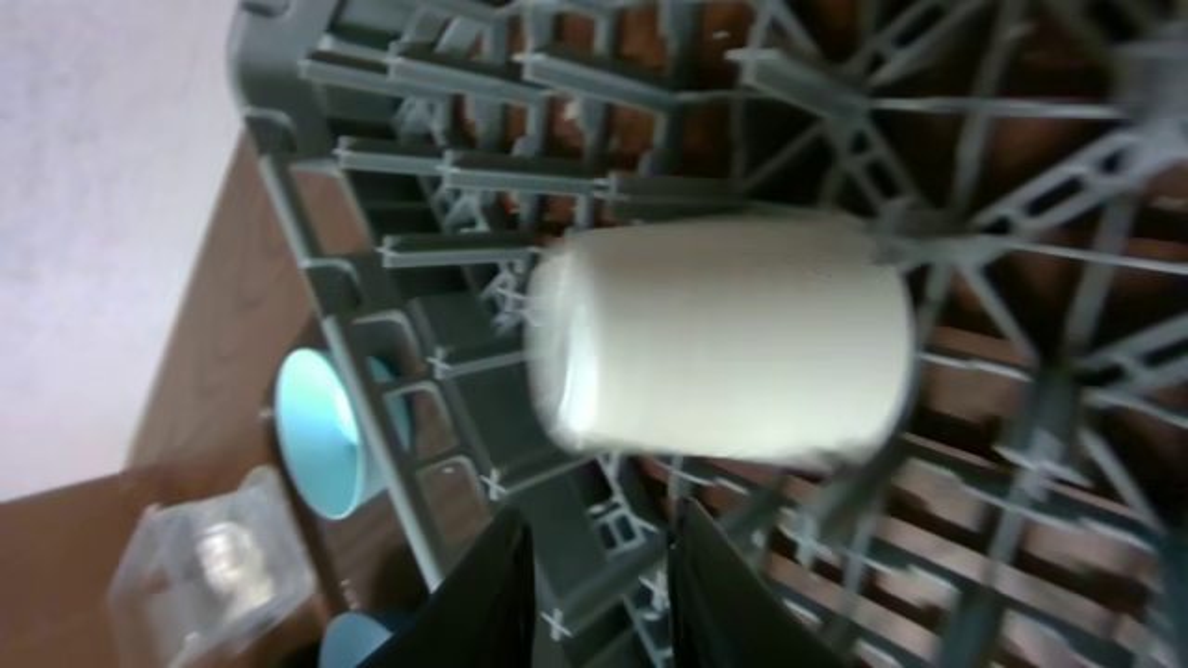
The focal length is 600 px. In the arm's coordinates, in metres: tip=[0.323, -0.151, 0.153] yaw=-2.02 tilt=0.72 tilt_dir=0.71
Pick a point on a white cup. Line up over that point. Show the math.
White cup: pixel (724, 334)
Going straight down, the gripper lands at: (784, 427)
Gap right in the picture ~ -0.012 m
Gap up in the picture ~ 0.024 m
Picture right, in the arm's axes = (cos(yaw), sin(yaw)) = (cos(-2.02), sin(-2.02)) = (-0.434, -0.901)
Picture up, in the arm's axes = (-sin(yaw), cos(yaw)) = (0.901, -0.434)
Move = gap right * picture right + gap up * picture up = -0.012 * (-0.434, -0.901) + 0.024 * (0.901, -0.434) = (0.027, 0.000) m
New position = tip + move = (0.323, -0.151) + (0.027, 0.000) = (0.350, -0.151) m
Length of the move = sqrt(0.027**2 + 0.000**2) = 0.027 m
Lined up already (within 0.02 m)? 0.027 >= 0.02, so no
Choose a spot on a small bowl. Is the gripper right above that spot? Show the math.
Small bowl: pixel (318, 436)
Going straight down, the gripper lands at: (784, 427)
Gap right in the picture ~ -0.388 m
Gap up in the picture ~ -0.107 m
Picture right, in the arm's axes = (cos(yaw), sin(yaw)) = (cos(-2.02), sin(-2.02)) = (-0.434, -0.901)
Picture up, in the arm's axes = (-sin(yaw), cos(yaw)) = (0.901, -0.434)
Move = gap right * picture right + gap up * picture up = -0.388 * (-0.434, -0.901) + (-0.107) * (0.901, -0.434) = (0.072, 0.396) m
New position = tip + move = (0.323, -0.151) + (0.072, 0.396) = (0.395, 0.245) m
Length of the move = sqrt(0.072**2 + 0.396**2) = 0.402 m
Lined up (within 0.02 m)? 0.402 >= 0.02, so no
